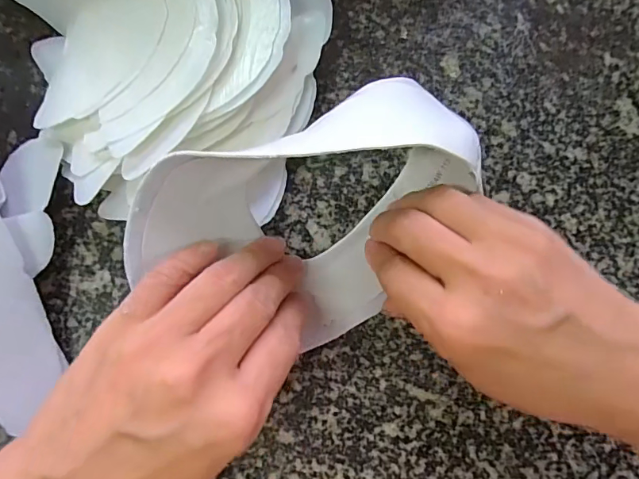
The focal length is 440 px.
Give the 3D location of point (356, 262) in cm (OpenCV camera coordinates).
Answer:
(1.8, 1.2, 22.4)

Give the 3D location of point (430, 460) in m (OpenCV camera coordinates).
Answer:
(0.054, 0.108, 0.218)

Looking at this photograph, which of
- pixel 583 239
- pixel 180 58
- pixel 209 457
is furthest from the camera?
pixel 583 239

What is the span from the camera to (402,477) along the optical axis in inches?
8.50

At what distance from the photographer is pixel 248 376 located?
15.3 centimetres

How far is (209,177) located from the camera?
185 mm

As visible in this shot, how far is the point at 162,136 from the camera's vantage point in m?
0.20

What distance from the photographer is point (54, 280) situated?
0.728 ft

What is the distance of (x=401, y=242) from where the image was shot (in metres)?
0.18

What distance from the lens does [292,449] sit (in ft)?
0.71

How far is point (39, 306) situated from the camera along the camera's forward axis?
0.21 metres

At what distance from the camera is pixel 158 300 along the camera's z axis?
0.16 metres

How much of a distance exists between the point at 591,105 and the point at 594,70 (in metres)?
0.02

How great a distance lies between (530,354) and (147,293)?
0.14m

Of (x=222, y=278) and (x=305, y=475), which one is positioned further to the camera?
(x=305, y=475)

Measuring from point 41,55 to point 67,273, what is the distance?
116mm

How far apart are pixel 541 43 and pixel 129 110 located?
0.23 m

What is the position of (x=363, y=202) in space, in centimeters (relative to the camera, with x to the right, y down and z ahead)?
(2.4, -2.0, 23.6)

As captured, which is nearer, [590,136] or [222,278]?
[222,278]

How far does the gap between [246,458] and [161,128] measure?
0.16m

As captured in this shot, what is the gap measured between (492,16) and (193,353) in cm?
24.2

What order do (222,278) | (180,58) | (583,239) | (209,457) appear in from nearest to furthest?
(209,457)
(222,278)
(180,58)
(583,239)
